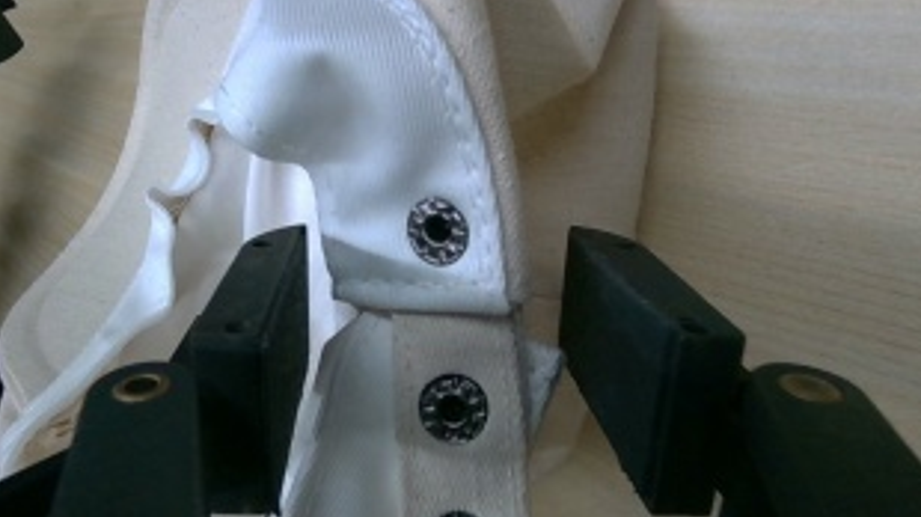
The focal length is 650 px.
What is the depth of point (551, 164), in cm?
12.0
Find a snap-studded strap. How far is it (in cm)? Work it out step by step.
Location: (447, 399)
Endpoints: (403, 455), (525, 450)
Size in the image = √((525 - 403)² + (455 - 450)²) = 122 px
True size ≈ 1.5 cm
Depth = focal length · true size / size in the image = 650 · 1.5 / 122 = 8.0 cm
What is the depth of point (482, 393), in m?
0.082
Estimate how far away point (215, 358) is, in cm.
7.4
